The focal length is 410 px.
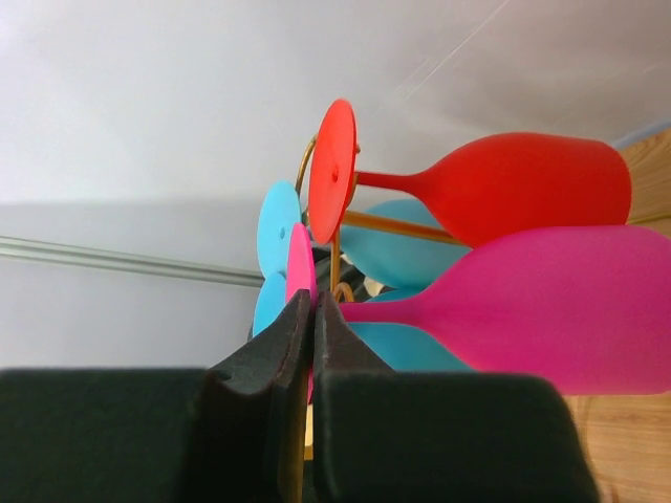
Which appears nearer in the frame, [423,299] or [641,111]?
[423,299]

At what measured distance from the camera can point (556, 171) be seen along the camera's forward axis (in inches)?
8.70

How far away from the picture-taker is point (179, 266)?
856 mm

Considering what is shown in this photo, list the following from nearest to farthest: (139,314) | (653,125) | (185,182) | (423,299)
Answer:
(423,299)
(653,125)
(185,182)
(139,314)

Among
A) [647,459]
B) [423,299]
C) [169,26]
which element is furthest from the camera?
[647,459]

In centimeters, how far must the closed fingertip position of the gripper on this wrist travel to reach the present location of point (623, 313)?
11.7

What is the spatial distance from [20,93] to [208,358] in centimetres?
61.1

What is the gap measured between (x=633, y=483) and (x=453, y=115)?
37.2 centimetres

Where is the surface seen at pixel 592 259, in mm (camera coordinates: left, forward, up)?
(-106, 165, -4)

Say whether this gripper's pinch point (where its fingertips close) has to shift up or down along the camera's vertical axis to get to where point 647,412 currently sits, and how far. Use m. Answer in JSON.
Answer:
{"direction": "down", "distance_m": 0.127}

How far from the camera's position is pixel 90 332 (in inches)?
30.43

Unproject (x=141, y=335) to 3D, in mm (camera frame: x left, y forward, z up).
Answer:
(382, 809, -174)

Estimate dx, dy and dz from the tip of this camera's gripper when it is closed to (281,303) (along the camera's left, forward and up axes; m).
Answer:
(0.028, 0.127, -0.017)

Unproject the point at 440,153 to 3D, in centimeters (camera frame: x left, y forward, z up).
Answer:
(-12.0, 45.2, 10.6)

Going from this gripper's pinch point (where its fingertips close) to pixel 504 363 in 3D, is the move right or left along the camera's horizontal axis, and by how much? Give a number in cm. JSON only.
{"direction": "right", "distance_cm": 7.7}

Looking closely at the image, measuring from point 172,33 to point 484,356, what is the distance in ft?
1.01

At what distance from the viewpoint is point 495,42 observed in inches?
12.01

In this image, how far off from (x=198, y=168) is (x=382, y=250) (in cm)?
28.2

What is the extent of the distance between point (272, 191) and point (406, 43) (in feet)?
0.50

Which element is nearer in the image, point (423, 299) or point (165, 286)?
point (423, 299)

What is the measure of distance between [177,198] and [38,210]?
239 millimetres

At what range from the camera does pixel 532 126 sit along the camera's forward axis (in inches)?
15.74

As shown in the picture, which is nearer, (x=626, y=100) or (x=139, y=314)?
(x=626, y=100)

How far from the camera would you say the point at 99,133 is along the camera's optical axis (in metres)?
0.43

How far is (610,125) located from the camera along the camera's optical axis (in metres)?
0.39

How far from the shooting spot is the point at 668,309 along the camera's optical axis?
0.502 feet

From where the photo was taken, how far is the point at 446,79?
1.126ft
